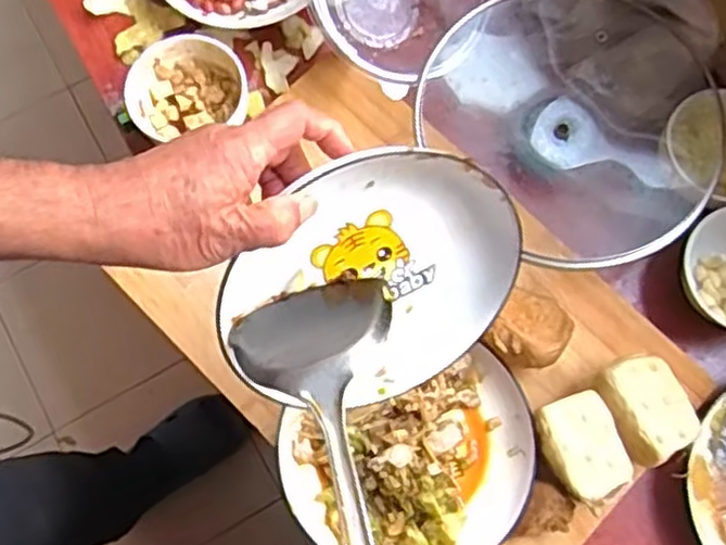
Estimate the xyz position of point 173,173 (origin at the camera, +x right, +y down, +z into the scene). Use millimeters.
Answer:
(-97, -51, 397)

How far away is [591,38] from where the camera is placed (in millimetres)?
745

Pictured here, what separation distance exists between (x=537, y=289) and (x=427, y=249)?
17.8cm

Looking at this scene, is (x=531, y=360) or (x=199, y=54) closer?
(x=531, y=360)

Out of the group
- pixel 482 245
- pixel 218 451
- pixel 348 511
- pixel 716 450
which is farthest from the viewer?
pixel 218 451

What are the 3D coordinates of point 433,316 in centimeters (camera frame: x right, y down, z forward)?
(5.1, 3.1, 55.5)

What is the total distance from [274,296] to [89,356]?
106.1 centimetres

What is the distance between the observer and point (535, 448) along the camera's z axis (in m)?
0.617

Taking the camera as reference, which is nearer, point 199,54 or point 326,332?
point 326,332

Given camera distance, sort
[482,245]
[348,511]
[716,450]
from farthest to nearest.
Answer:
[716,450], [482,245], [348,511]

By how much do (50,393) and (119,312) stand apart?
19.1cm

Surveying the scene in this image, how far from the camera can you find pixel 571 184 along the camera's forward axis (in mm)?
693

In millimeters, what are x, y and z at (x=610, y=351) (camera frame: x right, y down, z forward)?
(212, 67, 663)

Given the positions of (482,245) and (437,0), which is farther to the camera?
(437,0)

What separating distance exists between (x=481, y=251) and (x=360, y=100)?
0.260 metres

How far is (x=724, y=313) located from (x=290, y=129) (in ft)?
1.484

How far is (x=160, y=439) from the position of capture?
4.470 ft

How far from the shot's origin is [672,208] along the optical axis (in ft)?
2.223

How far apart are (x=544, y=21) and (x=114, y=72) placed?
1.378 ft

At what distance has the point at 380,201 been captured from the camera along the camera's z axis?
0.487 m

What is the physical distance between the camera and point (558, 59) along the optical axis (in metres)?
0.755

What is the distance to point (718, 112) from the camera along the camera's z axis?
0.690 meters

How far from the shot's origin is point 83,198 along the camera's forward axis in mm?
379
